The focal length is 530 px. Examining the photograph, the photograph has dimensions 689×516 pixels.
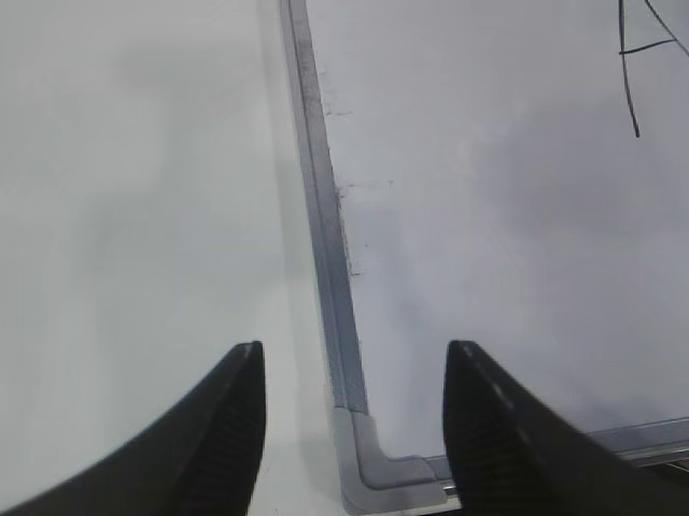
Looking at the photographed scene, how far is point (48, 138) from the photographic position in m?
0.33

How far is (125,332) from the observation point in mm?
289

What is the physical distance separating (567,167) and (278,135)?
17.4 centimetres

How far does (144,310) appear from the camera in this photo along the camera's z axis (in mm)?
293

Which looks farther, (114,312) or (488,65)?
(488,65)

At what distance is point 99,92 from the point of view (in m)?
0.34

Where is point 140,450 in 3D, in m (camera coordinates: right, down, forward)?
(-0.029, 0.030, 0.075)

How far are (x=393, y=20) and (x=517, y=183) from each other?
5.39 inches

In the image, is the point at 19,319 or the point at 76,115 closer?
the point at 19,319

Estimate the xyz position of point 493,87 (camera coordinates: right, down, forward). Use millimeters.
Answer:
(92, -95, 330)

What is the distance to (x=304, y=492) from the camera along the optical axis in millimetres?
263

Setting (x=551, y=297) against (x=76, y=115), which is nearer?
(x=551, y=297)

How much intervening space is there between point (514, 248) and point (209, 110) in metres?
0.20

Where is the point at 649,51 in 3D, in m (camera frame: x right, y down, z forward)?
(0.193, -0.120, 0.339)

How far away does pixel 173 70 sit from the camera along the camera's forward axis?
0.35 metres

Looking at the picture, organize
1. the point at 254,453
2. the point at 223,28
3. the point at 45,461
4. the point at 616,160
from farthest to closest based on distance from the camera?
the point at 223,28
the point at 616,160
the point at 45,461
the point at 254,453

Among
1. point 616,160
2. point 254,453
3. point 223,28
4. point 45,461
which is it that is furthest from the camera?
point 223,28

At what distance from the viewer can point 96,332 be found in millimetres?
289

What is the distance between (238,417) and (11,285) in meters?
0.26

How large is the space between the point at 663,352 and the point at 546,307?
61mm

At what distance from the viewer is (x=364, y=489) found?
255 millimetres

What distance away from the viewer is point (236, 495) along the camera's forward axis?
95 mm

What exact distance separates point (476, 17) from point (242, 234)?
0.681ft
